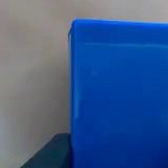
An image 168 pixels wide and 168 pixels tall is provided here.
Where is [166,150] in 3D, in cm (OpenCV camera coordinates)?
(2.4, 1.9, 9.6)

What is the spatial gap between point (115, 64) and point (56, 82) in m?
0.034

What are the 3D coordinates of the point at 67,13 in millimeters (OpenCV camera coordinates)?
(-6, -26, 126)

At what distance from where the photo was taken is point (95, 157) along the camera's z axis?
3.72 inches

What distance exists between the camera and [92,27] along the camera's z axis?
0.097 meters

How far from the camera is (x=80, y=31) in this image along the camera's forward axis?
0.318 ft

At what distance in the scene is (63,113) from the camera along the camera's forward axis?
0.409 ft

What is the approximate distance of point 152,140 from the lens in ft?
0.316

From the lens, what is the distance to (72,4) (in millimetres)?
126

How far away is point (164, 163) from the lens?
9.6cm

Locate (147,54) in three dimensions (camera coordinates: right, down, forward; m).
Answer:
(0.019, -0.009, 0.099)

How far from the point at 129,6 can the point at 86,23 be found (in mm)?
35

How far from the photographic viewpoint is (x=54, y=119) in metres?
0.125

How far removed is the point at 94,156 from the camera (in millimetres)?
94

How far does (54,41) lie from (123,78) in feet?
0.127
